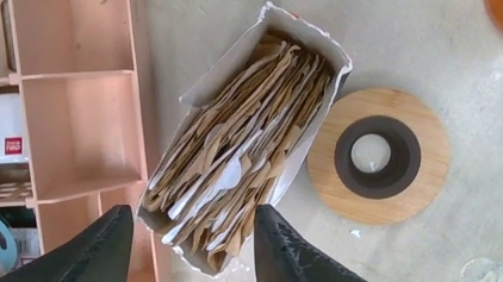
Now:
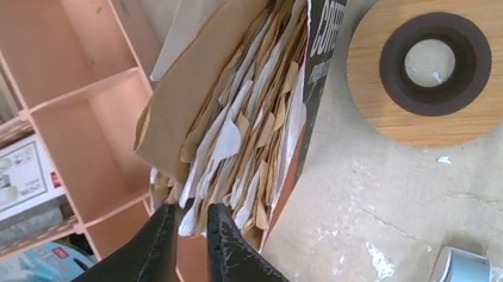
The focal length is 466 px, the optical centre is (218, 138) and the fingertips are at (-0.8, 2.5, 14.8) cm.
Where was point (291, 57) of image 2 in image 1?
[294, 121]
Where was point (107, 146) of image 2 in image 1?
[70, 132]
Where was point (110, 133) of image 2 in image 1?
[77, 121]
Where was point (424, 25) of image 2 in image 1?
[380, 124]
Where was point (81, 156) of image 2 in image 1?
[49, 134]
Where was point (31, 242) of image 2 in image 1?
out of view
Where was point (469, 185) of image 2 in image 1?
[367, 258]
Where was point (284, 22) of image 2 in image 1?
[293, 88]
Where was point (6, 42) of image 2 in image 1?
[19, 2]
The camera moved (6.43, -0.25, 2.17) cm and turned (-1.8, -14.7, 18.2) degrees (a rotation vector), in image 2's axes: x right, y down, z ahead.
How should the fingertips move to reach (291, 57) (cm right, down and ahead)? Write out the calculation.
In image 1: (294, 121)
Lens distortion: small
Without the rotation = (294, 121) rotated by (1.8, 14.7, -18.2) degrees = (411, 60)
Parallax in x = 411 - 291 = 120 px
Pixels from centre = 411 - 218 = 193 px
Depth = (focal length * move right - pixels from centre * move ahead) / parallax = (466 * 6.43 - 193 * 2.17) / 120 = (2996.38 - 418.81) / 120 = 2577.57 / 120 = 21.5 cm
Right of the camera = (x - centre x) * depth / focal length = (291 - 218) * 21.5 / 466 = 3.4 cm
Down from the camera = (y - centre y) * depth / focal length = (57 - 138) * 21.5 / 466 = -3.7 cm
From the fingertips = (right, down, depth) - fingertips = (3.4, -3.7, 21.5) - (-0.8, 2.5, 14.8) = (4.2, -6.2, 6.7) cm
Between the fingers? no
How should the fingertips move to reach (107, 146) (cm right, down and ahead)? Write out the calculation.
In image 1: (70, 132)
Lens distortion: small
Without the rotation = (70, 132) rotated by (1.8, 14.7, -18.2) degrees = (195, 144)
Parallax in x = 195 - 107 = 88 px
Pixels from centre = 195 - 218 = -23 px
Depth = (focal length * move right - pixels from centre * move ahead) / parallax = (466 * 6.43 - (-23) * 2.17) / 88 = (2996.38 - (-49.91)) / 88 = 3046.29 / 88 = 34.6 cm
Right of the camera = (x - centre x) * depth / focal length = (107 - 218) * 34.6 / 466 = -8.2 cm
Down from the camera = (y - centre y) * depth / focal length = (146 - 138) * 34.6 / 466 = 0.6 cm
From the fingertips = (right, down, depth) - fingertips = (-8.2, 0.6, 34.6) - (-0.8, 2.5, 14.8) = (-7.4, -1.9, 19.8) cm
Between the fingers? no
